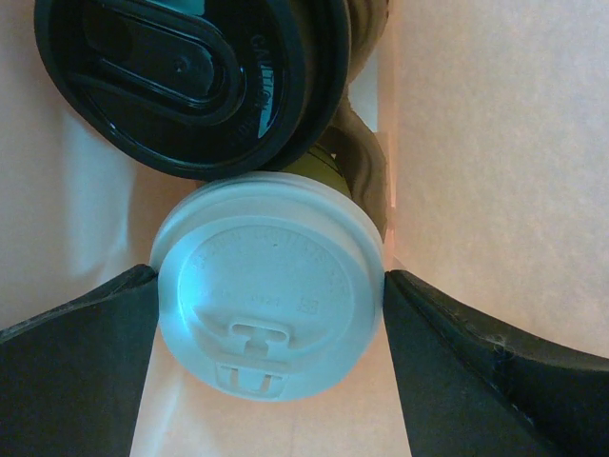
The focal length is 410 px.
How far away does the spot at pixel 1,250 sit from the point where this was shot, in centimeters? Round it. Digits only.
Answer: 17
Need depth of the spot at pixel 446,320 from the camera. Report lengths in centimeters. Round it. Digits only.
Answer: 10
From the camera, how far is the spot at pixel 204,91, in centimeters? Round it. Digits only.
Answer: 10
